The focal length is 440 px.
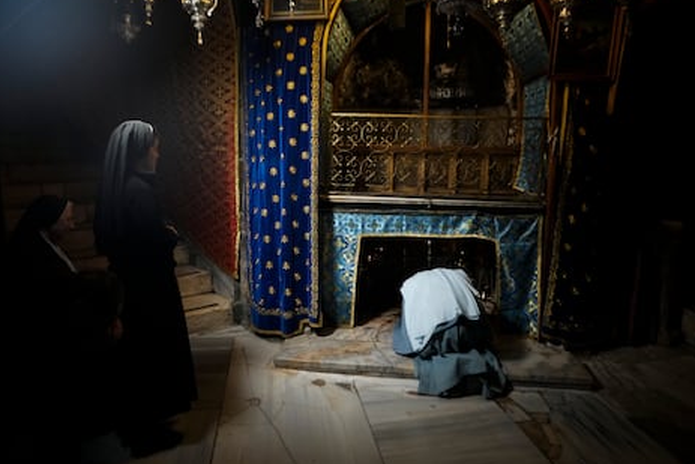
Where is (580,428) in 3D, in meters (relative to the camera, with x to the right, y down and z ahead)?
(1.74, 1.47, 3.57)

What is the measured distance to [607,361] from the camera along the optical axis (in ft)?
15.3

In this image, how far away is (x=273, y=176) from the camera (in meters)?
4.61

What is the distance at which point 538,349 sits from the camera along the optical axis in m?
4.70

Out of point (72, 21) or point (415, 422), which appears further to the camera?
point (72, 21)

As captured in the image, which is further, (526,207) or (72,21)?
(72,21)

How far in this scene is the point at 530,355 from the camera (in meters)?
4.56

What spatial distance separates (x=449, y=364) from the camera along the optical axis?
4.00 meters

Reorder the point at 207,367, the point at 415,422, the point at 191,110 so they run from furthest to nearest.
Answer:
the point at 191,110 > the point at 207,367 > the point at 415,422

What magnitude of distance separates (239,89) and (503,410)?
155 inches

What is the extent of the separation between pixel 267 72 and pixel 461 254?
343cm

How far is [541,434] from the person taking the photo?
137 inches

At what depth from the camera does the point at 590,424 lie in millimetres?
3627

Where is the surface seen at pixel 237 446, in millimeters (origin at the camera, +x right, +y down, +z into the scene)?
(-776, 1493, 3127)

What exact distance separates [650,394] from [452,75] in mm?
4210

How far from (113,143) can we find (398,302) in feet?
13.7

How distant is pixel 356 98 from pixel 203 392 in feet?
13.9

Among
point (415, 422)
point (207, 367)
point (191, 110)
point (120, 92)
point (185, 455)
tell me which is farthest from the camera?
point (120, 92)

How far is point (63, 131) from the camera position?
646 cm

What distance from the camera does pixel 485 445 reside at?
3.31 meters

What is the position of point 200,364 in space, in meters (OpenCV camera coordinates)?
(-1.43, 1.27, 4.24)

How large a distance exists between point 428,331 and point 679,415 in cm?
198
